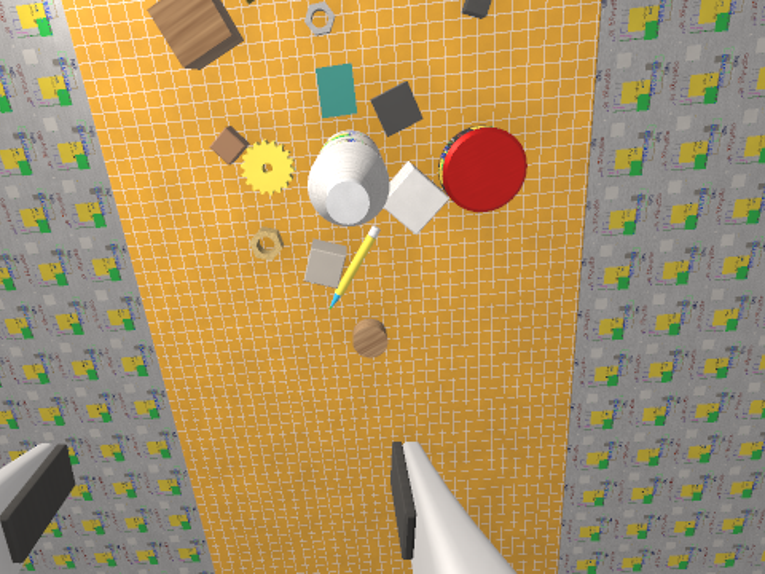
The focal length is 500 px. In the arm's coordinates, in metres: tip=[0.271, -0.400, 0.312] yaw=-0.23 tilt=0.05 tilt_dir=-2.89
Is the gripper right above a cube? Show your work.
Cube: pixel (397, 109)
Going straight down, the gripper lands at: (322, 187)
Gap right in the picture: about 0.065 m
Gap up in the picture: about 0.051 m
Picture right, in the arm's axes = (cos(yaw), sin(yaw)) = (cos(-0.23), sin(-0.23)) = (0.974, -0.228)
Picture up, in the arm's axes = (-sin(yaw), cos(yaw)) = (0.228, 0.974)
Move = gap right * picture right + gap up * picture up = 0.065 * (0.974, -0.228) + 0.051 * (0.228, 0.974) = (0.075, 0.035) m
Target = tip + move = (0.271, -0.400) + (0.075, 0.035) = (0.346, -0.365) m
Length of the move = sqrt(0.075^2 + 0.035^2) = 0.083 m
Lined up (within 0.02 m)? 0.083 >= 0.02, so no
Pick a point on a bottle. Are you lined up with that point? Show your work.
Bottle: pixel (348, 192)
Going straight down, the gripper lands at: (322, 187)
Gap right in the picture: about 0.020 m
Gap up in the picture: about 0.004 m
Picture right, in the arm's axes = (cos(yaw), sin(yaw)) = (cos(-0.23), sin(-0.23)) = (0.974, -0.228)
Picture up, in the arm's axes = (-sin(yaw), cos(yaw)) = (0.228, 0.974)
Move = gap right * picture right + gap up * picture up = 0.020 * (0.974, -0.228) + 0.004 * (0.228, 0.974) = (0.020, -0.001) m
Target = tip + move = (0.271, -0.400) + (0.020, -0.001) = (0.291, -0.401) m
Length of the move = sqrt(0.020^2 + (-0.001)^2) = 0.02002 m
Lined up (within 0.02 m)? 0.02002 >= 0.02, so no
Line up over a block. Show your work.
Block: pixel (337, 90)
Going straight down, the gripper lands at: (322, 187)
Gap right in the picture: about 0.007 m
Gap up in the picture: about 0.068 m
Picture right, in the arm's axes = (cos(yaw), sin(yaw)) = (cos(-0.23), sin(-0.23)) = (0.974, -0.228)
Picture up, in the arm's axes = (-sin(yaw), cos(yaw)) = (0.228, 0.974)
Move = gap right * picture right + gap up * picture up = 0.007 * (0.974, -0.228) + 0.068 * (0.228, 0.974) = (0.022, 0.065) m
Target = tip + move = (0.271, -0.400) + (0.022, 0.065) = (0.293, -0.335) m
Length of the move = sqrt(0.022^2 + 0.065^2) = 0.069 m
Lined up to begin with (within 0.02 m)? 0.069 >= 0.02, so no
